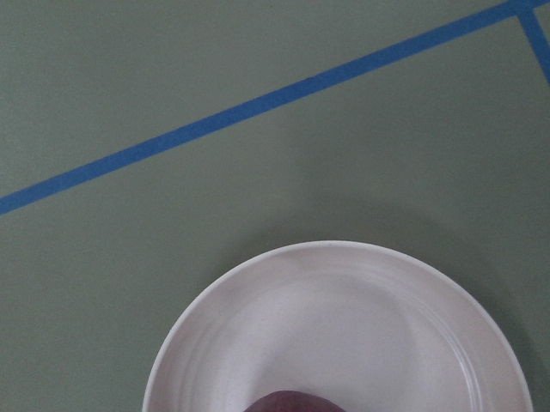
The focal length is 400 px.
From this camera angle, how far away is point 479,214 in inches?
9.08

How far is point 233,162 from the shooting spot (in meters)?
0.239

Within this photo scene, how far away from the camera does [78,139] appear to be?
24.4 cm

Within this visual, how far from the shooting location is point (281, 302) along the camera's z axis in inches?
8.90

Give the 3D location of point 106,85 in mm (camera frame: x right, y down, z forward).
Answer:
(-103, -75, 245)

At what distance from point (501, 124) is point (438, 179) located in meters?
0.049

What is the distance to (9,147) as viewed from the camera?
24.6cm

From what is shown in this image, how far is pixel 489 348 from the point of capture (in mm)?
206

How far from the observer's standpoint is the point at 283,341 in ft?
0.743

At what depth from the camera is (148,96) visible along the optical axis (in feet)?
0.799

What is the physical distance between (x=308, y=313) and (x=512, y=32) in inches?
8.07

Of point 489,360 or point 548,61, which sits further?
point 548,61

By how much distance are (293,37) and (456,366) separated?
0.693ft

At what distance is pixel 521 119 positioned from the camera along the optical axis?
0.763 feet

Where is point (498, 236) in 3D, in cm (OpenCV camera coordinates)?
(12.8, 1.7, 23.0)

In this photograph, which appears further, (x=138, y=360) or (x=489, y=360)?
(x=138, y=360)

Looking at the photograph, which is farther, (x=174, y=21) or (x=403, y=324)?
(x=174, y=21)

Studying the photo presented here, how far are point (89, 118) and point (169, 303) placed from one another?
0.123 metres

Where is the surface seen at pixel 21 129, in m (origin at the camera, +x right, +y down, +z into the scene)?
(-0.157, -0.049, 0.246)

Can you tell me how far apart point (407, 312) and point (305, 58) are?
0.523 ft

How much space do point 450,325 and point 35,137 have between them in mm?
267
